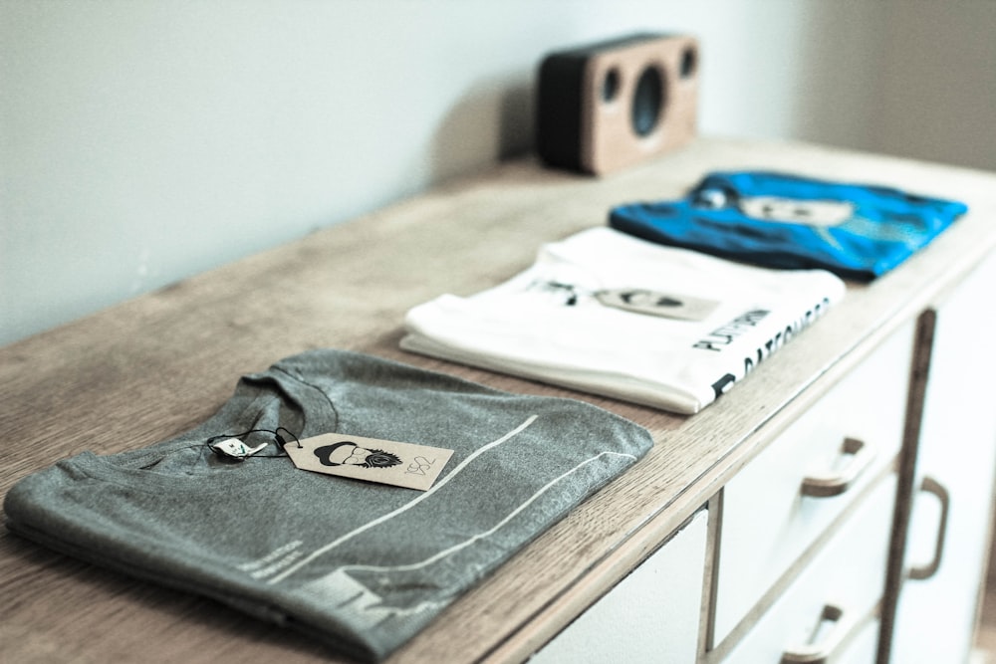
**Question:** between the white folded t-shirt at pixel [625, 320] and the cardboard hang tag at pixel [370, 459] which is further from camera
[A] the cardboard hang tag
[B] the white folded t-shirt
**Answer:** [B]

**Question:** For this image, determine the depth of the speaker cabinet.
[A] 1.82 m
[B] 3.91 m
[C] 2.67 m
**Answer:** [A]

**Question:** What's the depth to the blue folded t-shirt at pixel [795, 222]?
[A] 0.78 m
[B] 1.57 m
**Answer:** [B]

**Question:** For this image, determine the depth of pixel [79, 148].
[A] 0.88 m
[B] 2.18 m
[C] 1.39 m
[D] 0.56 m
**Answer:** [C]

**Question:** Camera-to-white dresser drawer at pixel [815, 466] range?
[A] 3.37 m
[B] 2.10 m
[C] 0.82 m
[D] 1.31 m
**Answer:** [D]

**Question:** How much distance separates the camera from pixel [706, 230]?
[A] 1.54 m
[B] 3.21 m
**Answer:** [A]

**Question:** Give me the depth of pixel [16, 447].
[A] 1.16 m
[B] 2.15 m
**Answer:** [A]

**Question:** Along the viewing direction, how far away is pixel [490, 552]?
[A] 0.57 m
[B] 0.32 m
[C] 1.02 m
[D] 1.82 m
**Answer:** [C]

